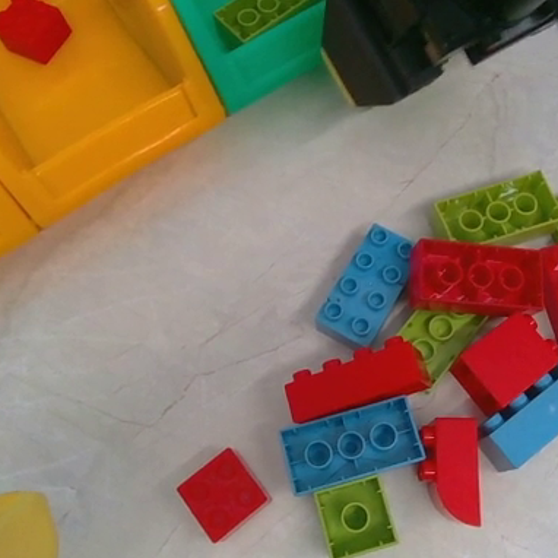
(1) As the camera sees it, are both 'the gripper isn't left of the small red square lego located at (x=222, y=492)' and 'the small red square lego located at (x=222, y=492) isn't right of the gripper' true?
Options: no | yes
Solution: yes
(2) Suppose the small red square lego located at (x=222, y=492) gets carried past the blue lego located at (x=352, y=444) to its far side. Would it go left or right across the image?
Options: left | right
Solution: right
